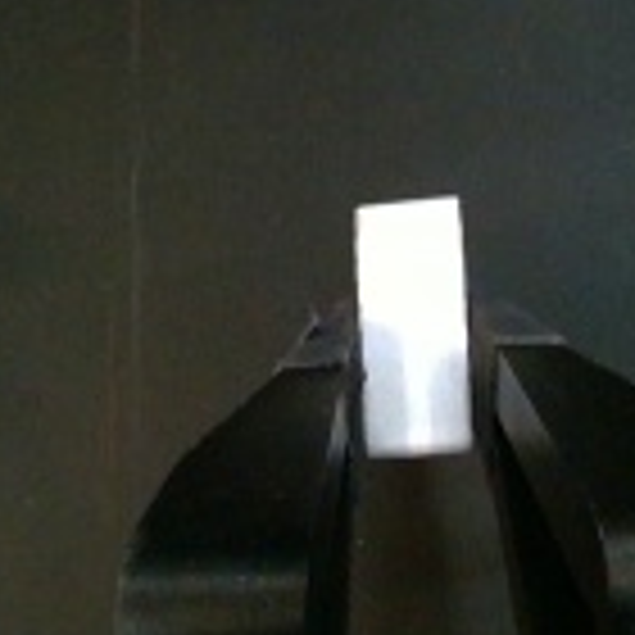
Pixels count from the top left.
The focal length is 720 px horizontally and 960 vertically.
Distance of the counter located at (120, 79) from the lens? 33.5 centimeters.
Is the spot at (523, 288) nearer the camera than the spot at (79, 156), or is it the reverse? The spot at (523, 288).
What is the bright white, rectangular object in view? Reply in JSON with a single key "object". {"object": "white rectangular block"}
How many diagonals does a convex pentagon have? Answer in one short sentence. A convex pentagon has five diagonals.
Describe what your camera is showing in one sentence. My dark gripper fingers are on either side of a bright white rectangular block, with a dim, dark surface behind it.
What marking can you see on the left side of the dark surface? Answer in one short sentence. A faint, thin line runs up and down the surface there.
